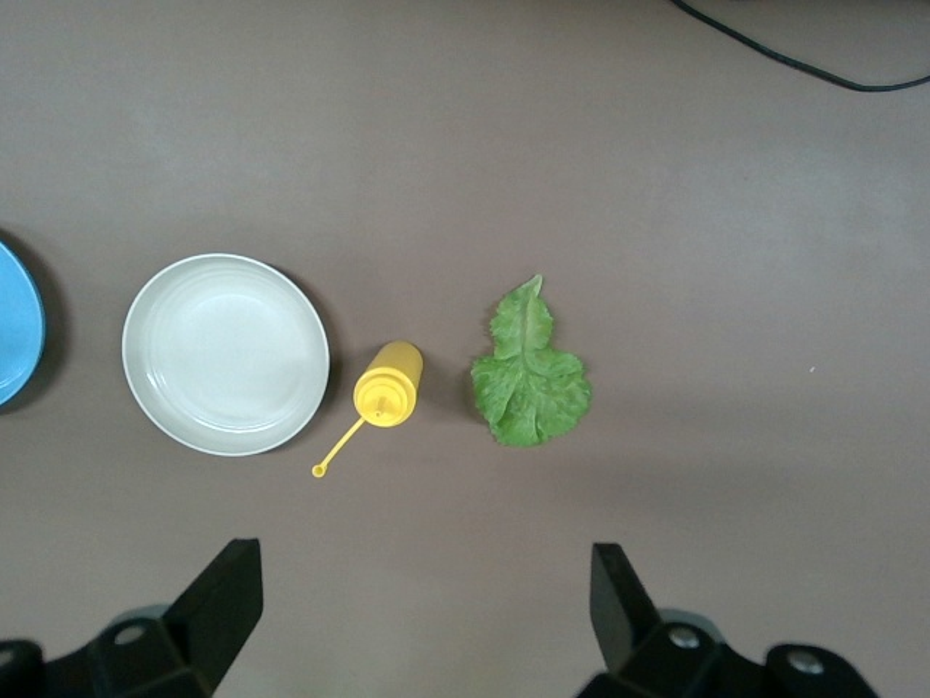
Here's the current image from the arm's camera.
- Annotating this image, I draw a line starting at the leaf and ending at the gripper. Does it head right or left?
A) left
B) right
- A
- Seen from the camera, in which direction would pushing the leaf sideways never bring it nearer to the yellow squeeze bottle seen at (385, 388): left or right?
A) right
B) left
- A
